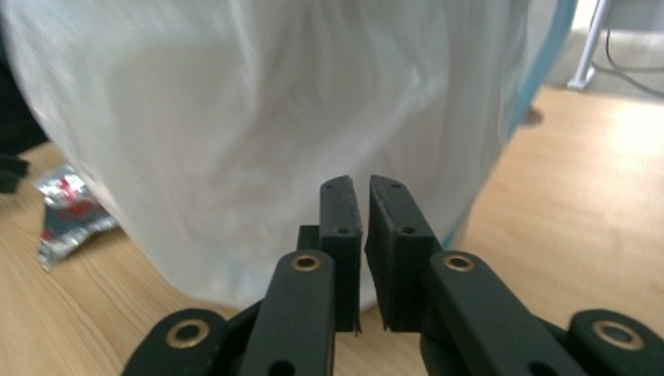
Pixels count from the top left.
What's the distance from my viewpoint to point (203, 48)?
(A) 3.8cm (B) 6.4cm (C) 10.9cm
(C)
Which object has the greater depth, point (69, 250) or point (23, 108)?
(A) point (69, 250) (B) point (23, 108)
(B)
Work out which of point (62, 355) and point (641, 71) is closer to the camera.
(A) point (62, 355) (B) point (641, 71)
(A)
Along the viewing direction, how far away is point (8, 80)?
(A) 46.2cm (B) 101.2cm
(B)
